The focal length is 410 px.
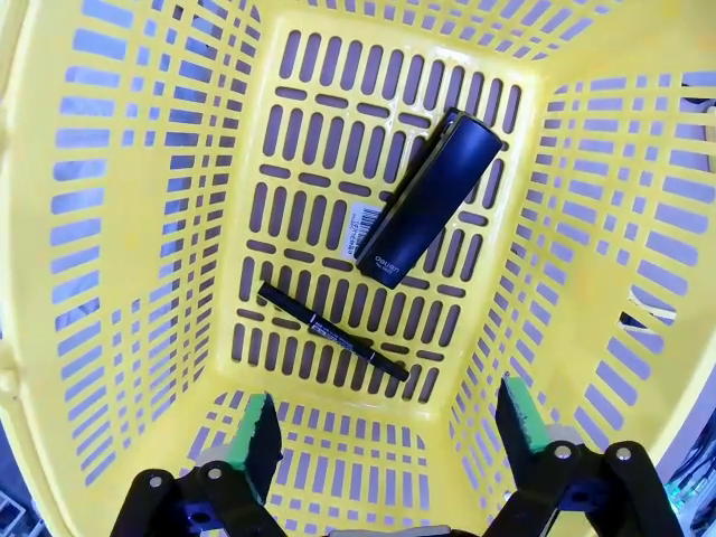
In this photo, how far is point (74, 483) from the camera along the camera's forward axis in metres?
0.145

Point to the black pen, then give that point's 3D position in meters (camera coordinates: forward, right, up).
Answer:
(332, 331), at (0.283, -0.016, -0.042)

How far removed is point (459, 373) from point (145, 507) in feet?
0.835

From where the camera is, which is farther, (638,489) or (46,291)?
(46,291)

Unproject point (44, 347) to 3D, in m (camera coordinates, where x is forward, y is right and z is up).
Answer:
(0.122, -0.121, -0.029)

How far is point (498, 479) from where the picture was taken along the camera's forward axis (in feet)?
0.683

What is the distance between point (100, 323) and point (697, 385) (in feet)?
0.797

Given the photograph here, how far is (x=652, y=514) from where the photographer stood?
0.217ft

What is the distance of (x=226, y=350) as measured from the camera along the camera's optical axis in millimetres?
302

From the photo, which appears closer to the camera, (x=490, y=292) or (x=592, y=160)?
(x=592, y=160)

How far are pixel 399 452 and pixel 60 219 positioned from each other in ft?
0.848

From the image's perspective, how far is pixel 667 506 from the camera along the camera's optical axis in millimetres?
67

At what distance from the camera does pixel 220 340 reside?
11.73 inches

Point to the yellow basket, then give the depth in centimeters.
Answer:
[134,224], 16.6 centimeters

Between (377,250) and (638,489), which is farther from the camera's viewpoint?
(377,250)

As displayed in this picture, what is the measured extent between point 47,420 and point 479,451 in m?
0.245

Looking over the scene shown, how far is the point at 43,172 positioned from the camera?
0.104m

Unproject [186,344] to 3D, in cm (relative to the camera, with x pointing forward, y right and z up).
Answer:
(25.0, -11.2, -4.7)

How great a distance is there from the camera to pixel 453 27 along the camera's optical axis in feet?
0.673
